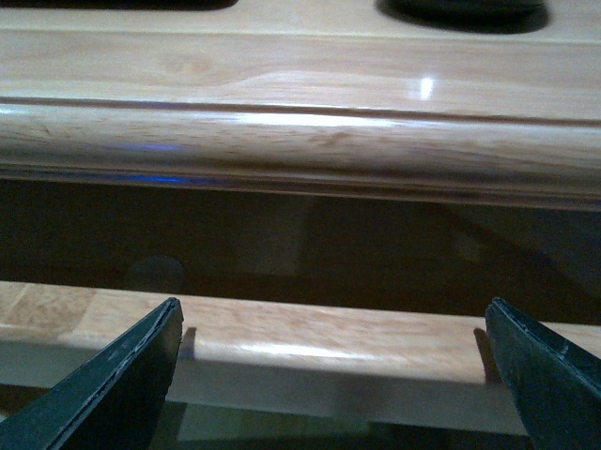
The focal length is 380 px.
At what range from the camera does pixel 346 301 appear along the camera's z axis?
5.32 inches

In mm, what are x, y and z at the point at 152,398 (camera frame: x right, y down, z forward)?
(-34, 39, 85)

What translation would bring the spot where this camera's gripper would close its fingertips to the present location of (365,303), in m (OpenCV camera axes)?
(0.015, 0.004, 0.034)

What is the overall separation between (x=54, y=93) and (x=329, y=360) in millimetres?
103

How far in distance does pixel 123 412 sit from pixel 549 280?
14.5 cm

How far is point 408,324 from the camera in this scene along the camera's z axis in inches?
4.52

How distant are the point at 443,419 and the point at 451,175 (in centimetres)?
7.9

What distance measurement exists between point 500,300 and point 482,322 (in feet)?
0.058

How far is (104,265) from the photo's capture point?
0.149m

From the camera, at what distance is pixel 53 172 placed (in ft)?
0.320

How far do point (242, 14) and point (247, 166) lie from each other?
0.274ft

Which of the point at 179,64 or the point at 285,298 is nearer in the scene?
the point at 179,64

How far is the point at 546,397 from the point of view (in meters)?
0.080

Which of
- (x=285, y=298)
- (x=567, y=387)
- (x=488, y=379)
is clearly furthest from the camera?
(x=285, y=298)

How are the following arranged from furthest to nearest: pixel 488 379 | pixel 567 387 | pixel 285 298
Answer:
1. pixel 285 298
2. pixel 488 379
3. pixel 567 387

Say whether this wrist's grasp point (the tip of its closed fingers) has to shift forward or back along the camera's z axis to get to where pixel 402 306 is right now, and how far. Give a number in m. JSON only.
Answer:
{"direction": "forward", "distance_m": 0.032}

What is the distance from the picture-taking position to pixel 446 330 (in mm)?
113

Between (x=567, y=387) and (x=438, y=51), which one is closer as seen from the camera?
(x=567, y=387)

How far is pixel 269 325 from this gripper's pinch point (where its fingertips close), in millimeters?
25

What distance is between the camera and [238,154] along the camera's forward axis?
3.44 inches

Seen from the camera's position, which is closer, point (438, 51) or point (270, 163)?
point (270, 163)

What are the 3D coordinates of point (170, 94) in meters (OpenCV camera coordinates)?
(-0.033, -0.034, 0.095)

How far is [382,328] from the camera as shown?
0.376 feet

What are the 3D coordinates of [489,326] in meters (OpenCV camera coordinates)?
(0.052, 0.027, 0.103)

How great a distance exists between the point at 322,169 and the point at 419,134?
0.023 m

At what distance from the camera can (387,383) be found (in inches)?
4.23

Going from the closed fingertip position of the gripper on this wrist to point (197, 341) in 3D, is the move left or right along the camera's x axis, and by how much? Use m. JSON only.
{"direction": "left", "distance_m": 0.039}
